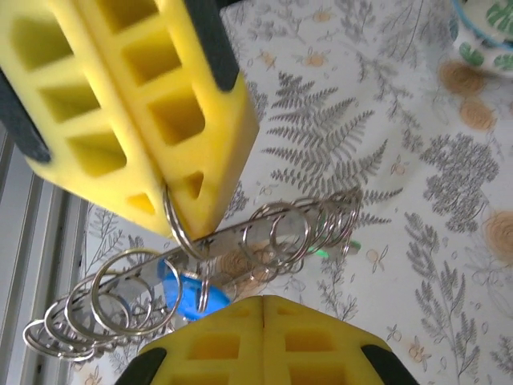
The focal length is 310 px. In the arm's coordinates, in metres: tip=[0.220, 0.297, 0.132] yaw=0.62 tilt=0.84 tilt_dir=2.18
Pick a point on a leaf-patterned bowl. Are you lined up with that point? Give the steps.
Leaf-patterned bowl: pixel (479, 39)
Spot straight below the gripper: (257, 319)
Offset right in the picture ≈ 0.166 m
Offset up in the picture ≈ 0.188 m
Picture right, in the arm's axes = (cos(yaw), sin(yaw)) = (cos(0.62), sin(0.62)) = (0.814, 0.581)
Picture up, in the arm's axes = (-sin(yaw), cos(yaw)) = (-0.581, 0.814)
Move = offset right × picture right + offset up × picture up = 0.166 × (0.814, 0.581) + 0.188 × (-0.581, 0.814) = (0.026, 0.249) m
Target = tip + move = (0.220, 0.297) + (0.026, 0.249) = (0.246, 0.546) m
Length of the move = √(0.026² + 0.249²) = 0.250 m
Lined up (within 0.02 m)? 0.250 ≥ 0.02, so no
